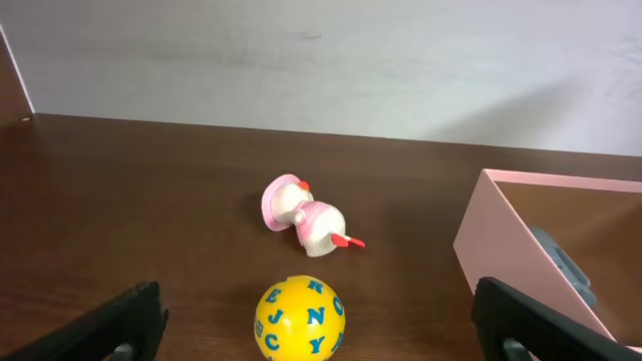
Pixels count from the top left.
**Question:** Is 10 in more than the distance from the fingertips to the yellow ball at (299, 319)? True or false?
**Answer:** true

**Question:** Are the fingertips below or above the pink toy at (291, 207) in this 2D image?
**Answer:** below

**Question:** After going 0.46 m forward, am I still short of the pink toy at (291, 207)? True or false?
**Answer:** false

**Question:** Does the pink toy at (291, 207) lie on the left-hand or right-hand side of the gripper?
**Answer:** left

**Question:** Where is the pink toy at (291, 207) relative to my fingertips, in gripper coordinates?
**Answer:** 1.3 in to the left, then 4.2 in down, then 9.1 in forward

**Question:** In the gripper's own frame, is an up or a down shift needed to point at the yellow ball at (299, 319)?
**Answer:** down

